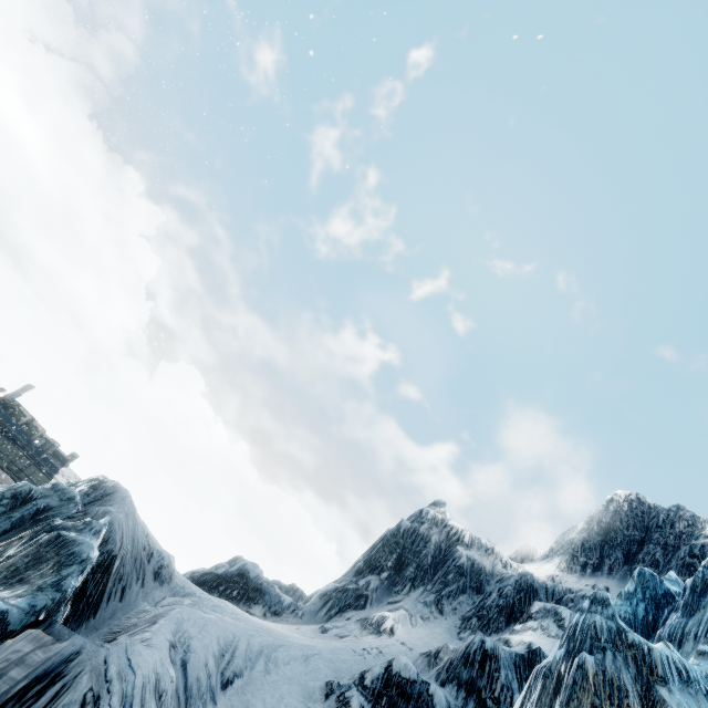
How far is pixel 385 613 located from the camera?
16.8m

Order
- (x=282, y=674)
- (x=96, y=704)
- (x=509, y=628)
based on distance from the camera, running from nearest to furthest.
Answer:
(x=96, y=704), (x=282, y=674), (x=509, y=628)

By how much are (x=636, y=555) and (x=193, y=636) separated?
26984 millimetres

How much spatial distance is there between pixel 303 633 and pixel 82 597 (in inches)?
444

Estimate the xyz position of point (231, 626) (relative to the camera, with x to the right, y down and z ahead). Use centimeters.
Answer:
(-349, 779, 1012)

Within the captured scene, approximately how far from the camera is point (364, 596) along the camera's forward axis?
1905cm

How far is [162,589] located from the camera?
10984 millimetres

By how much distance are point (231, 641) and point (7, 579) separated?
5.72 m

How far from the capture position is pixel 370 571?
21250mm

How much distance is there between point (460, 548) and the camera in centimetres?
2327

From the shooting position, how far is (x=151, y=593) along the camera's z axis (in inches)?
408

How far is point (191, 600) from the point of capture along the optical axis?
11.5 metres

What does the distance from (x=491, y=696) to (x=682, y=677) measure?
4945 millimetres

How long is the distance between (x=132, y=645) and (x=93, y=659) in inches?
35.3

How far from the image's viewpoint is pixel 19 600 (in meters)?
5.56

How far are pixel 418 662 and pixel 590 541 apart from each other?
1826 cm

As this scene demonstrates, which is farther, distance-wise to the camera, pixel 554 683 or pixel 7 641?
pixel 554 683

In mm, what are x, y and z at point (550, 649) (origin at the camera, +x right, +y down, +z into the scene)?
(7189, 10835, 12961)

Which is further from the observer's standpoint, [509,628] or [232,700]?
[509,628]

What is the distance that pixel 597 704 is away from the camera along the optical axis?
22.9 feet

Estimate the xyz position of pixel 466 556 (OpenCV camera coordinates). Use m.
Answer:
(6.99, 12.64, 22.05)

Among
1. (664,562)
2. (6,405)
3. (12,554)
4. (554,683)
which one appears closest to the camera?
(12,554)

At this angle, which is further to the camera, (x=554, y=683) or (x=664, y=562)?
(x=664, y=562)
